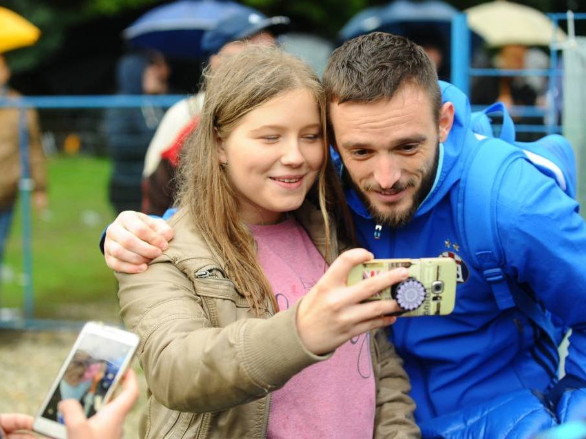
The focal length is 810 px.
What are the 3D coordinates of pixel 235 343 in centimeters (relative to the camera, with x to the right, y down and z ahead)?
(-14, 29, 191)

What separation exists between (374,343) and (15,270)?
7.83m

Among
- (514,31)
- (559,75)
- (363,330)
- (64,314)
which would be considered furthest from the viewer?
(514,31)

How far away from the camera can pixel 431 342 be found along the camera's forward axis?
8.81ft

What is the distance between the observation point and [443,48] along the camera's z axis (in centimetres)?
1197

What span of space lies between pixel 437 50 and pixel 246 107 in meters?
7.55

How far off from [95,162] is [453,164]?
23.5 ft

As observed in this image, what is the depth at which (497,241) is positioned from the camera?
249 cm

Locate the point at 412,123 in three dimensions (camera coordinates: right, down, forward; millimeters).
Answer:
(374, -300, 2538)

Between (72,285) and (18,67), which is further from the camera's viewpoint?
(18,67)

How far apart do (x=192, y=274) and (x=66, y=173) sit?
8870 mm

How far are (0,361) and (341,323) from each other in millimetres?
5805

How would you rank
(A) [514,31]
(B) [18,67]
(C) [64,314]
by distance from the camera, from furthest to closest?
(B) [18,67]
(A) [514,31]
(C) [64,314]

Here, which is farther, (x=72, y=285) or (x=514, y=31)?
(x=514, y=31)

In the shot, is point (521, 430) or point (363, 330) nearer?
point (363, 330)

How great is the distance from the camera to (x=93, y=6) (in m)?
22.9

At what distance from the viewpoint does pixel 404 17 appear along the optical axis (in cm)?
1331

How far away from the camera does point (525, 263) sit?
2500mm

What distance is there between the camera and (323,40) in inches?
752

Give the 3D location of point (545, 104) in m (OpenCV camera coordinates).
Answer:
(2.46, -1.12, 7.92)

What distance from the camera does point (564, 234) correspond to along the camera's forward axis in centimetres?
246

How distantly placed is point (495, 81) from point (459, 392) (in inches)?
238

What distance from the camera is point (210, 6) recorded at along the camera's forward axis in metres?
9.52
